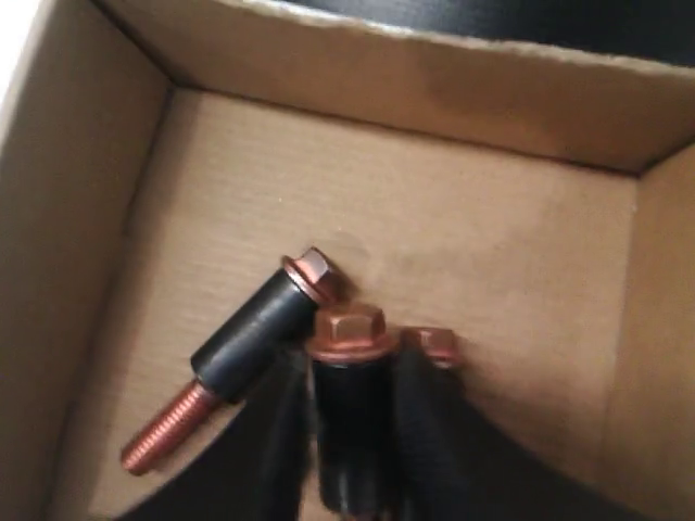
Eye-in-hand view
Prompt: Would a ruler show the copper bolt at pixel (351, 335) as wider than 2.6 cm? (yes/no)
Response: No

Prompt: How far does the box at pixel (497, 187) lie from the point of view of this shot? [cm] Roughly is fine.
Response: ~15 cm

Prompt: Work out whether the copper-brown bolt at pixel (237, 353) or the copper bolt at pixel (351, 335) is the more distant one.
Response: The copper-brown bolt

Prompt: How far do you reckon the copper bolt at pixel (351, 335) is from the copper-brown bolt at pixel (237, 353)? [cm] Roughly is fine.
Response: ~4 cm

